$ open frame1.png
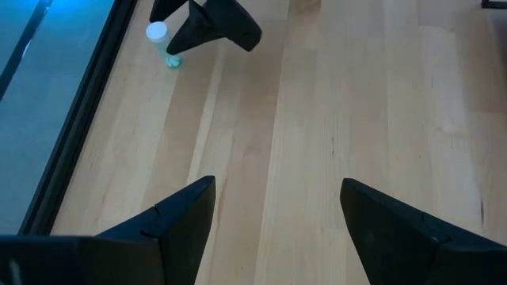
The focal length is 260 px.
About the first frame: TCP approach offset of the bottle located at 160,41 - 0.238 metres
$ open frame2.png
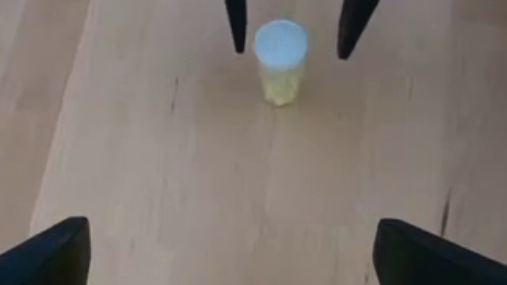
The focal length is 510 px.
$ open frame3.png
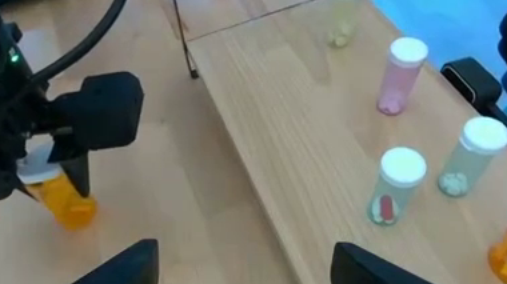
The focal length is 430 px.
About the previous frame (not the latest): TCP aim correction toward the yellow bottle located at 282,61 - 0.038 metres right / 0.016 metres up
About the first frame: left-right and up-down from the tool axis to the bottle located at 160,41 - 0.127 metres left / 0.068 metres up
